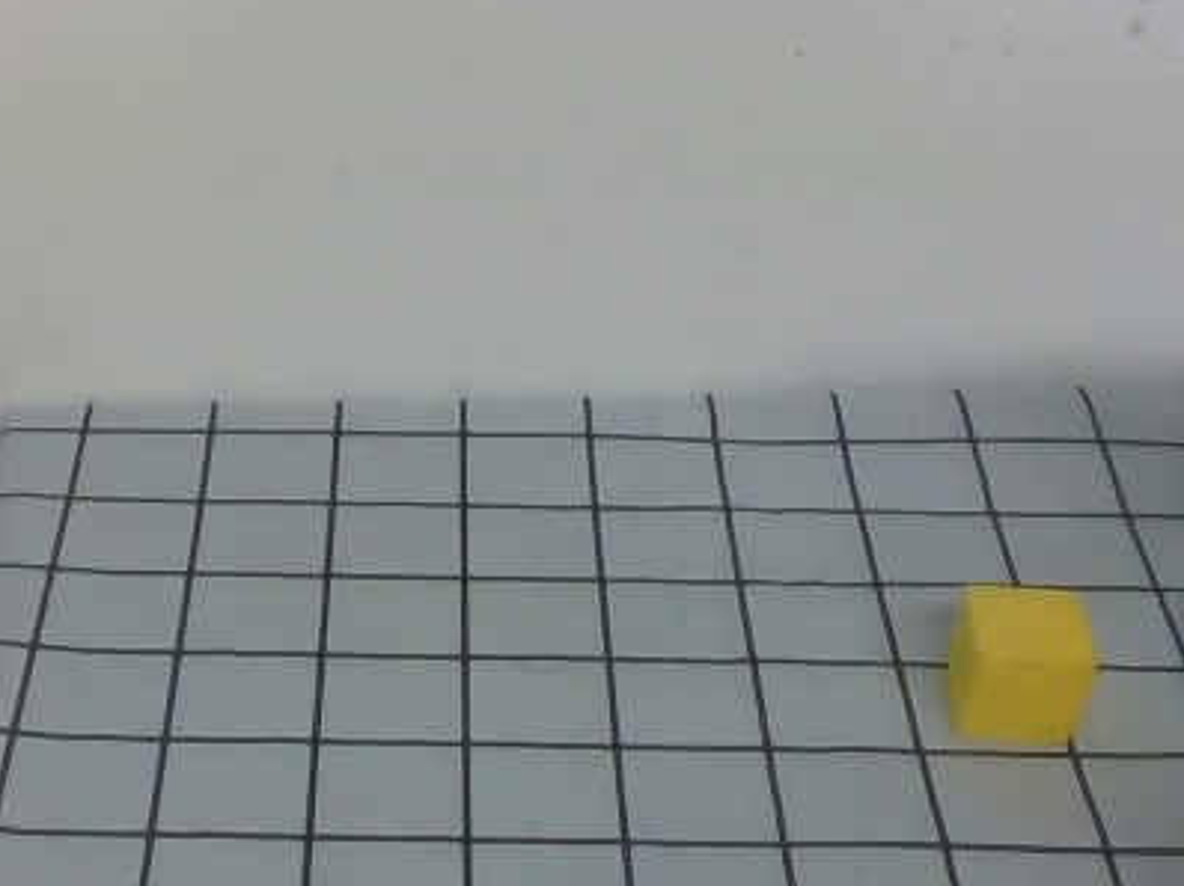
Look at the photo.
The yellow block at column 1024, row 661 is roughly 49 mm across.
